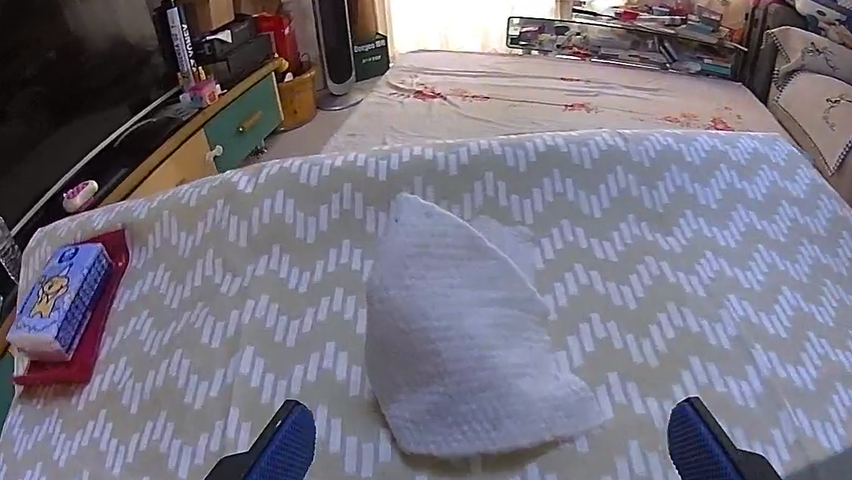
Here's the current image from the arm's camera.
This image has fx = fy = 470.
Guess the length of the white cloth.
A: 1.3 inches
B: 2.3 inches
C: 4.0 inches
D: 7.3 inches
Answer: C
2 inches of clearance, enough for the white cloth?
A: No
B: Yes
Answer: A
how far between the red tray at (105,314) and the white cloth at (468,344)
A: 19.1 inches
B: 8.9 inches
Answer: B
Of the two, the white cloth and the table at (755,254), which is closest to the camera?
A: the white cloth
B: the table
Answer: A
